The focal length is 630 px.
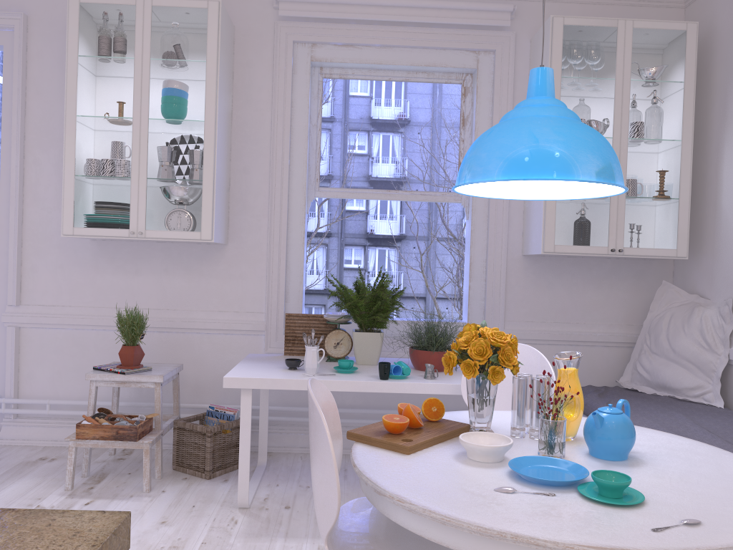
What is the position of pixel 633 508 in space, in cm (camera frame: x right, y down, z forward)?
(59, 52, 140)

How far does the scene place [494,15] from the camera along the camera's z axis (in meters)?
3.77

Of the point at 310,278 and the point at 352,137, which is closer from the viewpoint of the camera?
the point at 352,137

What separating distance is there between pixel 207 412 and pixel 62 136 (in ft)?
6.13

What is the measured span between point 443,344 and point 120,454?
1.98 metres

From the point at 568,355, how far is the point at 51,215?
10.4 ft

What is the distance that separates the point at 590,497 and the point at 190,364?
9.46ft

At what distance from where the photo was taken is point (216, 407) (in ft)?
11.7

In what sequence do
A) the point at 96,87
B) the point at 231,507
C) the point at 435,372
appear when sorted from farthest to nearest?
the point at 96,87
the point at 435,372
the point at 231,507

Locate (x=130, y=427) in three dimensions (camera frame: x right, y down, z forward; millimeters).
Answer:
(-1134, 735, 3052)

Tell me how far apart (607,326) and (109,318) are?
3.03 meters

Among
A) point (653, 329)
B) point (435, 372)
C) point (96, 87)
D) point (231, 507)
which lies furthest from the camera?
point (653, 329)

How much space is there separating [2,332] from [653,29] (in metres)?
4.17

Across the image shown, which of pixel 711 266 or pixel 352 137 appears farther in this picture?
pixel 352 137

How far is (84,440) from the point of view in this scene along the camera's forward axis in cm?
307

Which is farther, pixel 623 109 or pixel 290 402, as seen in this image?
pixel 290 402

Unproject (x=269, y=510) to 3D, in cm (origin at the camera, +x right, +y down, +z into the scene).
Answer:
(-44, 108, 291)

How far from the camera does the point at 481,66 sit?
390 cm

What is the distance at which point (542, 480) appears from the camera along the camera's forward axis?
151cm

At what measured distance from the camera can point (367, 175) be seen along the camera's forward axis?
13.1 ft

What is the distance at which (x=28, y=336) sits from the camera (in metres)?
3.82

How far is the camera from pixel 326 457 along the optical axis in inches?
57.6

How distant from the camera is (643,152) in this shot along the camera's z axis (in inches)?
138
